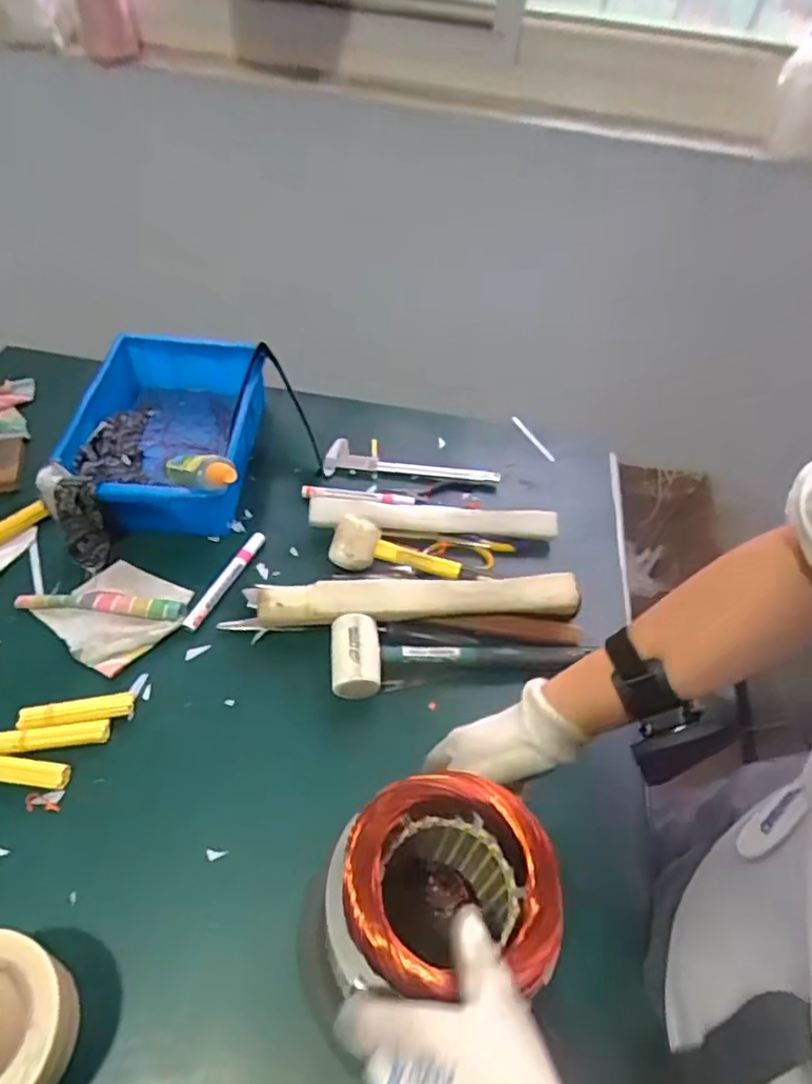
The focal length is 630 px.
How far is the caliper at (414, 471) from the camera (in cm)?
84.2
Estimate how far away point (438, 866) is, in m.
0.37
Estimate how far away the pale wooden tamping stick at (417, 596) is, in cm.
66.8
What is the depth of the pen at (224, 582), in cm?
70.0
